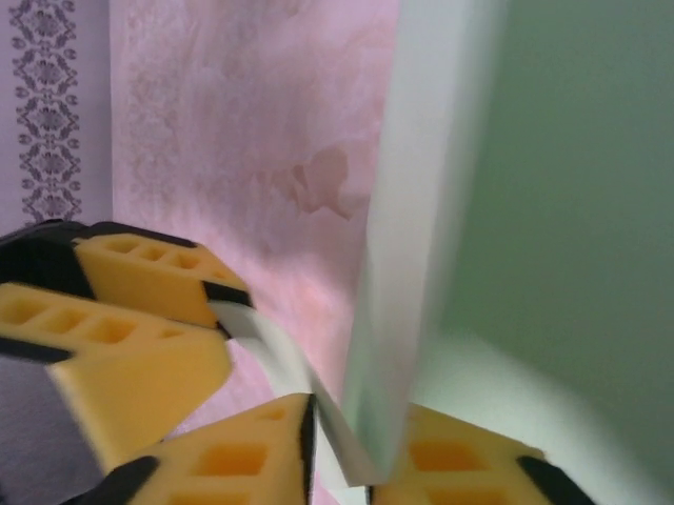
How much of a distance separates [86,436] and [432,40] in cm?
13.7

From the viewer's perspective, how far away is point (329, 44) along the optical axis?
0.159m

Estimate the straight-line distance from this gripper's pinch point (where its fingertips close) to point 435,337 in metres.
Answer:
0.045

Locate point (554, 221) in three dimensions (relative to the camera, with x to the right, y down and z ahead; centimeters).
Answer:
(5.0, -0.8, 9.5)

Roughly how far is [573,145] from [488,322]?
4.8cm

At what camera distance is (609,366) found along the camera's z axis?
0.086 metres

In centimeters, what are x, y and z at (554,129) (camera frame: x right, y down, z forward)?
(4.9, -2.9, 9.3)

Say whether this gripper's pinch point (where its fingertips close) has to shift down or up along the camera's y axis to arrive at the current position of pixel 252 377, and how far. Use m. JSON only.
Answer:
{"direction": "down", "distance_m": 0.032}

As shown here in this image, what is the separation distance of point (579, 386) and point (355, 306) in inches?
3.15

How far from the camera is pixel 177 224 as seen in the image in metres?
0.333

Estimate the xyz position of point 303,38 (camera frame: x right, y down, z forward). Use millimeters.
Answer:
(-14, -92, 172)

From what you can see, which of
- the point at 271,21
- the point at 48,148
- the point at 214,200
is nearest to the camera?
the point at 271,21

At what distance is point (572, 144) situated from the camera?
0.090 meters

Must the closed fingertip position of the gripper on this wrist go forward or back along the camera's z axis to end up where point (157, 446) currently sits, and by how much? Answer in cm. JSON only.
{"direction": "back", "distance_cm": 2.5}

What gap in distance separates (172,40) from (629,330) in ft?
1.158

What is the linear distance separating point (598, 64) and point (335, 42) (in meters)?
0.098

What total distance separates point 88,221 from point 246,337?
0.586 metres

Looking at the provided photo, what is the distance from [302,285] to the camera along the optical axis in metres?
0.184

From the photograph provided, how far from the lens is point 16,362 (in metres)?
0.088

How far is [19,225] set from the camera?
1.842 ft

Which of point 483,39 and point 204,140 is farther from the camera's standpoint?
point 204,140

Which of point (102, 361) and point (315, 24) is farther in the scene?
point (315, 24)

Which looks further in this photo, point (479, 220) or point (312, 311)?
point (312, 311)

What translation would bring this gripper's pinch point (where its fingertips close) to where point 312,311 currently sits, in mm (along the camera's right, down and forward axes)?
(-11, -12, 85)

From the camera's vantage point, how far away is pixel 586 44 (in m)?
0.087

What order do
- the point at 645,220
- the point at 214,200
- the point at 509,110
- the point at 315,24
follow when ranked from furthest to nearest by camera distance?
the point at 214,200 > the point at 315,24 > the point at 509,110 > the point at 645,220

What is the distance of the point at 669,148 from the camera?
0.076 m
